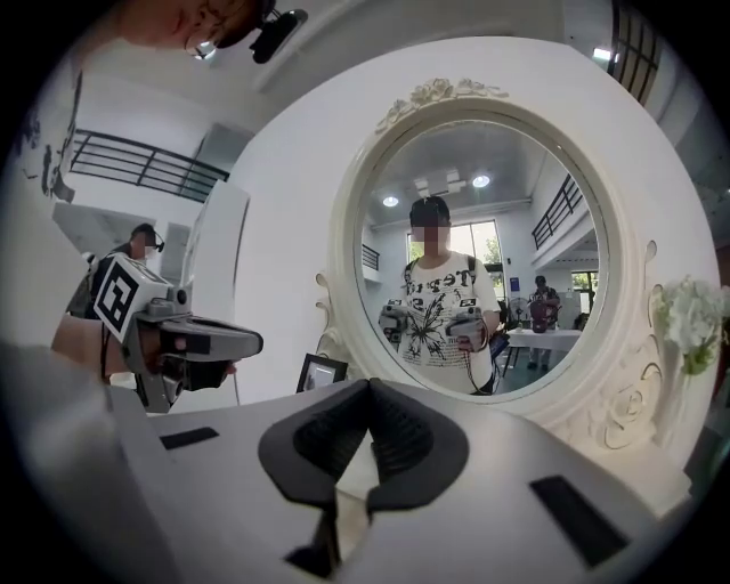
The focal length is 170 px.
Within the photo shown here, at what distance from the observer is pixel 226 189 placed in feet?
2.886

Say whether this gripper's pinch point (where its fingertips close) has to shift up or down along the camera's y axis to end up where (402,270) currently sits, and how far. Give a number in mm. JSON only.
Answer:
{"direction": "up", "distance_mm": 98}

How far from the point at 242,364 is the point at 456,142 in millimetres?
1257

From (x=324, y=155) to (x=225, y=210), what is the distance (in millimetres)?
869

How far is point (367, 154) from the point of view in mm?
338

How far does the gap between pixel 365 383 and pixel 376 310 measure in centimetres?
23.2

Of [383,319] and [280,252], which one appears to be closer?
[383,319]

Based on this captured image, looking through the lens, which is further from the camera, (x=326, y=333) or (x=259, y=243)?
(x=259, y=243)

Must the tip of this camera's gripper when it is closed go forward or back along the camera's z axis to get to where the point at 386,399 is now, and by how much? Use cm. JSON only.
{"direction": "back", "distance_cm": 2.2}

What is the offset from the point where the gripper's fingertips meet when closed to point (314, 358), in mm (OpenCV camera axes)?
(-109, 87, 244)

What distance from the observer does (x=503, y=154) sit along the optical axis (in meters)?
0.239

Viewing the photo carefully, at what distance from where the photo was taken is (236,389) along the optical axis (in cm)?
85.6

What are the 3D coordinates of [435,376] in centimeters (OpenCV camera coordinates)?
(11.3, 14.0, 26.4)

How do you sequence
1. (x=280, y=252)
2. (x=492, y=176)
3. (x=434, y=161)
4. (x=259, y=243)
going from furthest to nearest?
(x=259, y=243), (x=280, y=252), (x=434, y=161), (x=492, y=176)

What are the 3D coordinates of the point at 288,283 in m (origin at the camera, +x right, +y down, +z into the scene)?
(-0.277, -0.036, 0.565)

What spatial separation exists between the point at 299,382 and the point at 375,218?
40.2 cm

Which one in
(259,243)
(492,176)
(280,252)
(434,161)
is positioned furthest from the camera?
(259,243)

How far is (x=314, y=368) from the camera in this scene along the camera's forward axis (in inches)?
13.38

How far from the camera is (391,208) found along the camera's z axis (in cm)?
35.5

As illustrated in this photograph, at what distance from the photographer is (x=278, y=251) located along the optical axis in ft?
2.061

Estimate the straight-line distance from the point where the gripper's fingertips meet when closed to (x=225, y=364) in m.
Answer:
0.168

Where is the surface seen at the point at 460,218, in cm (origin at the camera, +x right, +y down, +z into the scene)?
(17.8, -14.6, 29.5)

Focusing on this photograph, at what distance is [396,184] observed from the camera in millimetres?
352

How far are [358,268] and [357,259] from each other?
0.021 meters

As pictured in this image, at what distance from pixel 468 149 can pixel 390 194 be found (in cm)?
20.4

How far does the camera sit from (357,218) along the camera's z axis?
365 mm

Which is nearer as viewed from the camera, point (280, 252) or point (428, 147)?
point (428, 147)
